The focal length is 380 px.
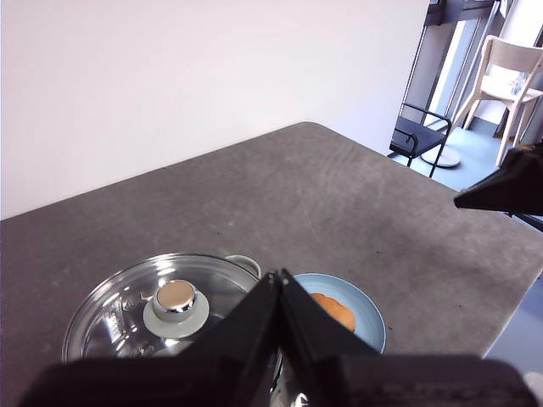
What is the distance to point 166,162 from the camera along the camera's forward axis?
0.996 metres

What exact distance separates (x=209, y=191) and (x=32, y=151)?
14.24 inches

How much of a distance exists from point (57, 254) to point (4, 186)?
18.4 cm

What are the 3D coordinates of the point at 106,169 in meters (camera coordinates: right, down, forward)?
(-0.392, -0.080, 0.886)

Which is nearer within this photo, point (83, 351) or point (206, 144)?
point (83, 351)

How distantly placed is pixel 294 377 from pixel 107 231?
75.7 cm

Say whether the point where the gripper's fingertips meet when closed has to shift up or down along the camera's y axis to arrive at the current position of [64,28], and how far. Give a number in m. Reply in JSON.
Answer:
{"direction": "up", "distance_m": 0.340}

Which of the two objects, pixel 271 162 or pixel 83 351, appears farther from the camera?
pixel 271 162

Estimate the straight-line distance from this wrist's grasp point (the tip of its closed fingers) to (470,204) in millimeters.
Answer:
313

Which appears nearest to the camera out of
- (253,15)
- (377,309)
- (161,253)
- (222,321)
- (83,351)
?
(222,321)

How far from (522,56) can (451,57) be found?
45.9 cm

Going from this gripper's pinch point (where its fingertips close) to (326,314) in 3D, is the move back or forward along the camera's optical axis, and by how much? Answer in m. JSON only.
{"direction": "back", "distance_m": 0.035}

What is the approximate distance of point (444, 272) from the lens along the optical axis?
75.5 centimetres

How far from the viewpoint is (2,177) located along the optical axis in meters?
0.737

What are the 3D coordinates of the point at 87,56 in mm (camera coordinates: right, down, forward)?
(-361, -282, 737)

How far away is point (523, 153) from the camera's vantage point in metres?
0.336

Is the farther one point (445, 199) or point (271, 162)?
point (271, 162)

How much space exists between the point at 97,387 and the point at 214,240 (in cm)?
73.2

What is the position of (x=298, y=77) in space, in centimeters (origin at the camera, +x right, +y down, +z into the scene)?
(6.3, -39.0, 118.6)

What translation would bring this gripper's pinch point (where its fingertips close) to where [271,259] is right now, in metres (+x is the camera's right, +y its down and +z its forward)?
(-0.013, 0.081, 0.611)

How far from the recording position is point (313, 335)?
0.281ft

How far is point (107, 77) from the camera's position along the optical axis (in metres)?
0.784

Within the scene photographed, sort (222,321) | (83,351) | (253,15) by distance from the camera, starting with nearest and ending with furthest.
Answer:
1. (222,321)
2. (83,351)
3. (253,15)

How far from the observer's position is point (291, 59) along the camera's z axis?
3.695 feet

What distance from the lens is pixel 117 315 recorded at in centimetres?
47.0

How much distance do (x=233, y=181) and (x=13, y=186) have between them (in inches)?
17.92

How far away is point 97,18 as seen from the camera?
0.717 m
